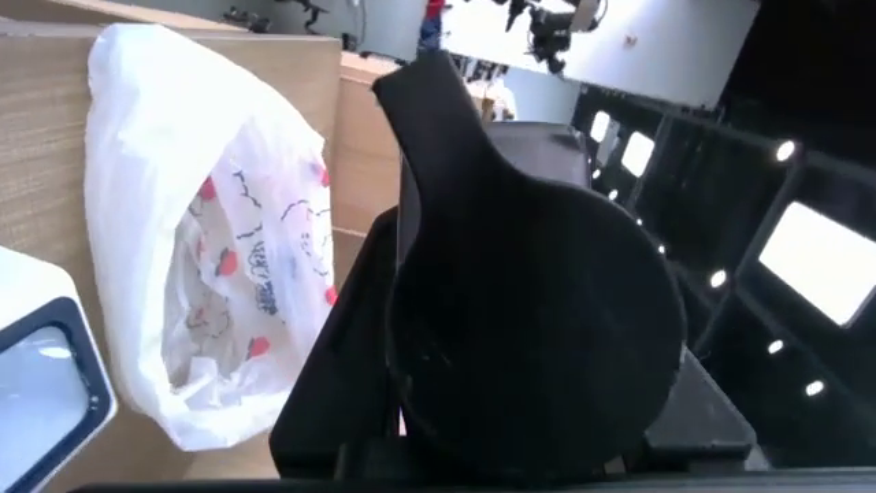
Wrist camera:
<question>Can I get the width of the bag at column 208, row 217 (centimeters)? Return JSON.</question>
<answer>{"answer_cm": 18.0}</answer>
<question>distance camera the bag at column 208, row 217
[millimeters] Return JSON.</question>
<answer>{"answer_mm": 402}</answer>
